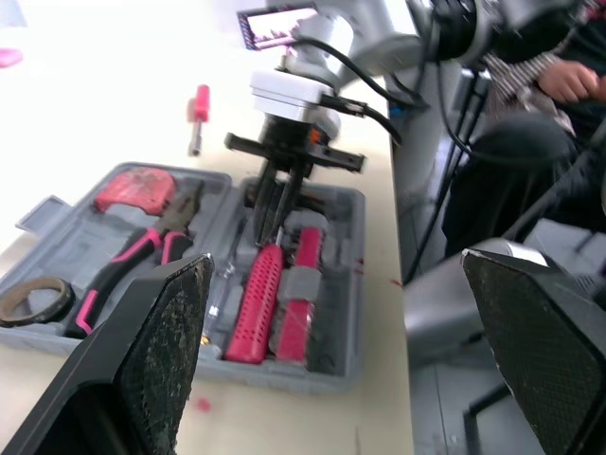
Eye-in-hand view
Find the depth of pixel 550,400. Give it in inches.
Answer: roughly 2.7 inches
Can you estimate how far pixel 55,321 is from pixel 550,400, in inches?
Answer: roughly 10.6 inches
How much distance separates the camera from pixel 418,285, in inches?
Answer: roughly 18.2 inches
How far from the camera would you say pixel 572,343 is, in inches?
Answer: roughly 2.5 inches
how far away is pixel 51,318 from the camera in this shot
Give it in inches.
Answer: roughly 9.3 inches
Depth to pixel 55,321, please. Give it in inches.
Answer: roughly 9.4 inches
